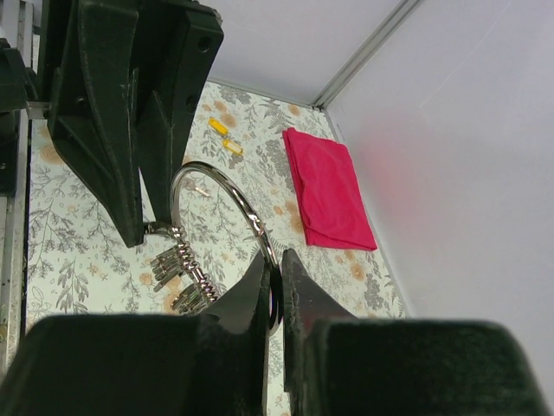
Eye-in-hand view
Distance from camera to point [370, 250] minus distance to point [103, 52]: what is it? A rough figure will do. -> about 66 cm
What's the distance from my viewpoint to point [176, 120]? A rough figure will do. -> about 18 cm
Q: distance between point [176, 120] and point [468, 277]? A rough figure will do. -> about 70 cm
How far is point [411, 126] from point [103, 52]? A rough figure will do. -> about 78 cm
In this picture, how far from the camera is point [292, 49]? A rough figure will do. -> about 85 cm
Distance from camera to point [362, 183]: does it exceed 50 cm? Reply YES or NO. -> YES
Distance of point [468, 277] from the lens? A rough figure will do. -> about 69 cm
